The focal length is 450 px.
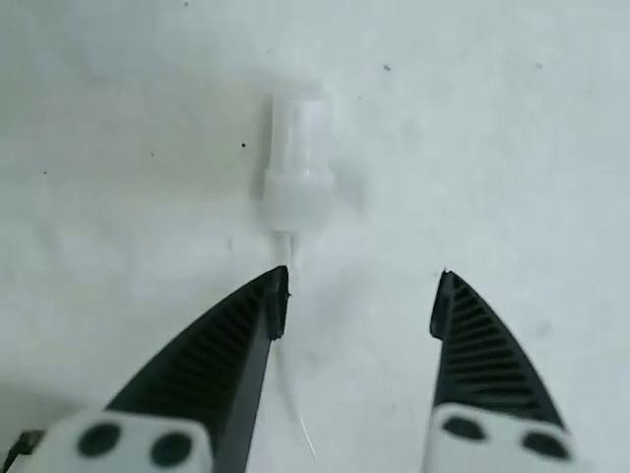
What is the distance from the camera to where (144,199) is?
16.0 cm

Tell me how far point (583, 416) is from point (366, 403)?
0.099 metres

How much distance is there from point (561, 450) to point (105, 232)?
0.502ft

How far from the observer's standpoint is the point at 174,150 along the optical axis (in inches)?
6.04

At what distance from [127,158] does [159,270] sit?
0.145ft

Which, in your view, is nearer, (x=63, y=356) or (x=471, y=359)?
(x=471, y=359)

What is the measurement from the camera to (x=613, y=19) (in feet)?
0.451

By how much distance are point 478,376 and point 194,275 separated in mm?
115

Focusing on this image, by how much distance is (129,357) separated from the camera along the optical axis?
18.8 centimetres

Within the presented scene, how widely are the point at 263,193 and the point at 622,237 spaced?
134mm

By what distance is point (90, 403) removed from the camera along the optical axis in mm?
199

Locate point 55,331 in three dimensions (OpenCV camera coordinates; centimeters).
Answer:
(-10.4, 4.1, 18.3)

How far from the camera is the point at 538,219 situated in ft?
0.536

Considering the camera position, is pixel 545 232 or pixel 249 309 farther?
pixel 545 232

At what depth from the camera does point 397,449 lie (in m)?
0.209

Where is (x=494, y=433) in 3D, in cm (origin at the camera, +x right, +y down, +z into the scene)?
(3.1, 3.4, 7.5)

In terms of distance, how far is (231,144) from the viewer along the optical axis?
0.500 feet

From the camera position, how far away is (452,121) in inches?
5.89

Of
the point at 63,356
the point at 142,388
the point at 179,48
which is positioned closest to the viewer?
the point at 142,388

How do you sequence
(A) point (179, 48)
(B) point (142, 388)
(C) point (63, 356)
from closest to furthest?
(B) point (142, 388) < (A) point (179, 48) < (C) point (63, 356)

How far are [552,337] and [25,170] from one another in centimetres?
21.1

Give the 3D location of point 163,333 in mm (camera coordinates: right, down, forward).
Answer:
(-60, 42, 184)

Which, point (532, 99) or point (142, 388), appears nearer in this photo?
point (142, 388)
